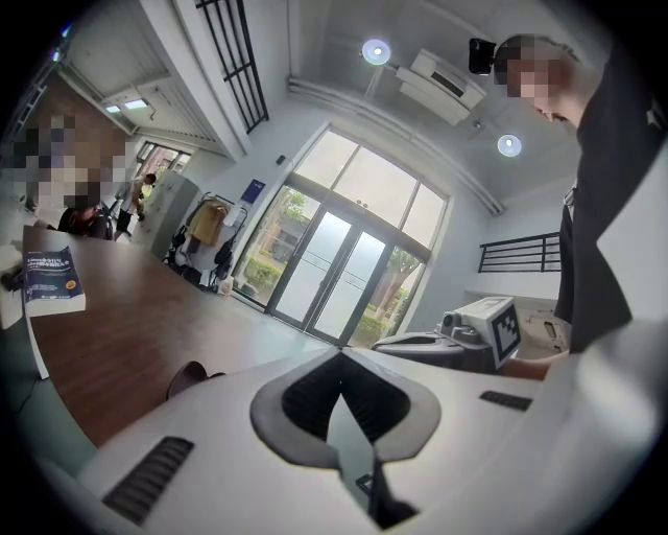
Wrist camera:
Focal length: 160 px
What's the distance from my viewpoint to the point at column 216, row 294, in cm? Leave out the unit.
246.6

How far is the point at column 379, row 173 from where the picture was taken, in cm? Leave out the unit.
331.0

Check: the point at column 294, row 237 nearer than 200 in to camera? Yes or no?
yes

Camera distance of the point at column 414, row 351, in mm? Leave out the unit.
152

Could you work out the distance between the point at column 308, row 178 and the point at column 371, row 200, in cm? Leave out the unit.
145.4

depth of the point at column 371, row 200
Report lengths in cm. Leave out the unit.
326.1

